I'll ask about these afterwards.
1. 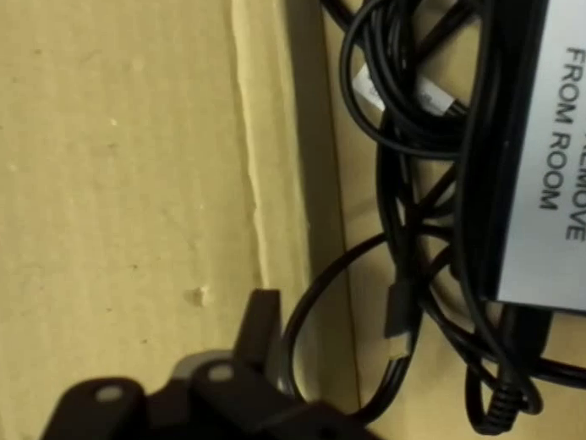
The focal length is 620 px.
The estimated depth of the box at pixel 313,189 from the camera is twenty-one centimetres.
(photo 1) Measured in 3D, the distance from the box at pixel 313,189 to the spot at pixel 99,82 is seven centimetres.
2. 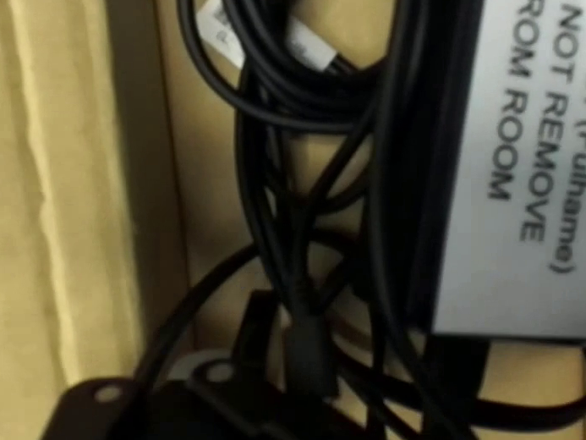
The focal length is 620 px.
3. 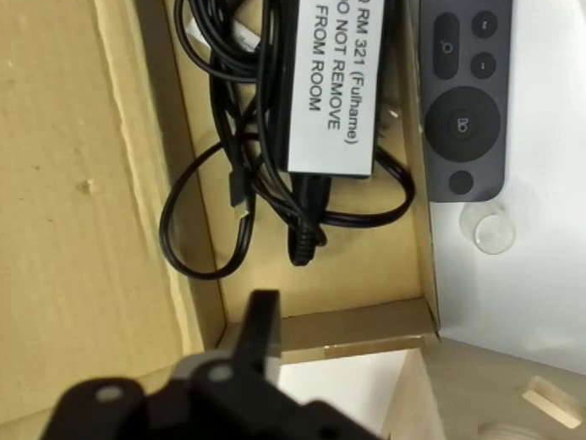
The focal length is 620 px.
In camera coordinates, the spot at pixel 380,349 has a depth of thirty-three centimetres.
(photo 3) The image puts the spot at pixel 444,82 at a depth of thirty-two centimetres.
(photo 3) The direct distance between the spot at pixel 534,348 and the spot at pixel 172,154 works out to twenty-three centimetres.
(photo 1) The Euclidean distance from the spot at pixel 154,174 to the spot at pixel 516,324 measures twelve centimetres.
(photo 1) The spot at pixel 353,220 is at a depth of twenty-four centimetres.
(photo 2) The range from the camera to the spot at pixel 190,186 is seventeen centimetres.
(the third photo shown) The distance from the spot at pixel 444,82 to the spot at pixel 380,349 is fourteen centimetres.
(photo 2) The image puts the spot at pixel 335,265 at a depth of seventeen centimetres.
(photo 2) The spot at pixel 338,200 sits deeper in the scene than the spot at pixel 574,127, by five centimetres.
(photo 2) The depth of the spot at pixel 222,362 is twelve centimetres.
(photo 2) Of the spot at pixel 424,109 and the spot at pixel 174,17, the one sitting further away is the spot at pixel 174,17.
